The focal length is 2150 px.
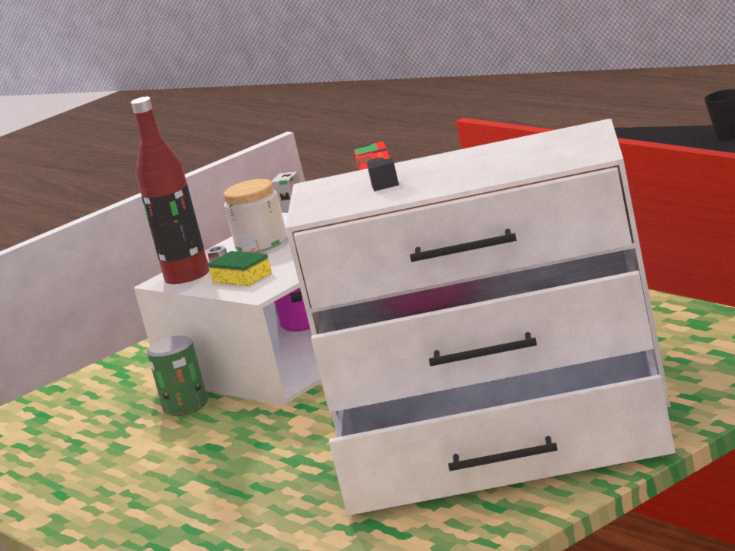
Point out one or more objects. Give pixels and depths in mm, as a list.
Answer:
- jar [254, 216]: 3507 mm
- sponge [240, 268]: 3378 mm

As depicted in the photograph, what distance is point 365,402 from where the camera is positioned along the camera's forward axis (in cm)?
293.0

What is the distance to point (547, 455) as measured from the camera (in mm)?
2868

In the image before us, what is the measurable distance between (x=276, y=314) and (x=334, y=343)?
0.82 m

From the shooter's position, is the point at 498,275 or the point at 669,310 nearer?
the point at 498,275

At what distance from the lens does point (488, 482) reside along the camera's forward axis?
2.88m

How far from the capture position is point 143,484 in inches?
125.10

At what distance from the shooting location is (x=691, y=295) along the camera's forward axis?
3771mm

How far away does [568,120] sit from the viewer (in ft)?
22.09

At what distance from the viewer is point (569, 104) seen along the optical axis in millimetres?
6900

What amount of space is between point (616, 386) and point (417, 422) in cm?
26.8

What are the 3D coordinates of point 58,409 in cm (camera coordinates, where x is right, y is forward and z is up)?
(-50.8, 354.4, -22.1)

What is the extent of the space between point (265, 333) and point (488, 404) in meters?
0.42

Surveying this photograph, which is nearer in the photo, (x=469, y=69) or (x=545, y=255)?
(x=545, y=255)

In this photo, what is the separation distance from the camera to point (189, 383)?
338.4 cm

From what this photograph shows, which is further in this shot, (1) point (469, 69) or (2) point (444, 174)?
(1) point (469, 69)

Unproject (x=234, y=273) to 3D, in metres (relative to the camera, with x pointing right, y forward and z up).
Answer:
(-0.209, 3.392, 0.003)

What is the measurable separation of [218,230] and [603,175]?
134.4 centimetres
